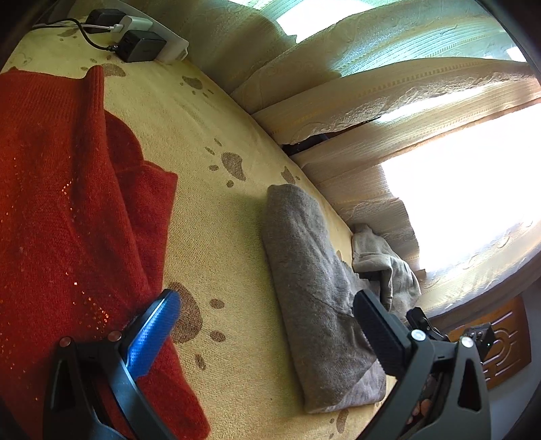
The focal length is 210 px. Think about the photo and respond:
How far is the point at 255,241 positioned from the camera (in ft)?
0.71

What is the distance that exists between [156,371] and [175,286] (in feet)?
0.20

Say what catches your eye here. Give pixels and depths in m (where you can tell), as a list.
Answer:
- red sweater [61,202]
- yellow bedcover [210,202]: 0.189 m
- wooden panel [507,338]

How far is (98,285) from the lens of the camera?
7.0 cm

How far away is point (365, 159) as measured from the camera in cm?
36.4

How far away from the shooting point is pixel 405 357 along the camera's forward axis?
2.10 inches

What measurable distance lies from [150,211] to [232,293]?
0.301 ft

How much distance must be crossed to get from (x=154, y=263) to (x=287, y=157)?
0.34 meters

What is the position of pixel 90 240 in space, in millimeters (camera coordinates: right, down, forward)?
(-87, 5, 75)

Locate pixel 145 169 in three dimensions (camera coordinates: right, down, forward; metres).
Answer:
(-0.082, -0.042, 0.120)

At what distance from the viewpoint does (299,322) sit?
0.581 ft

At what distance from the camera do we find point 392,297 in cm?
40.5

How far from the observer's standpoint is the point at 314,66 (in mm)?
243

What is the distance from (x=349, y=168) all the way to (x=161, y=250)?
38.3cm

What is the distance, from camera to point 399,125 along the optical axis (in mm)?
279

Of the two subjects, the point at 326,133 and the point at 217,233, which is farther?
the point at 326,133

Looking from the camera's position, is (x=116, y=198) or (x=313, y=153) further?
(x=313, y=153)

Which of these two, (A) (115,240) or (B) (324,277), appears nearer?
(A) (115,240)
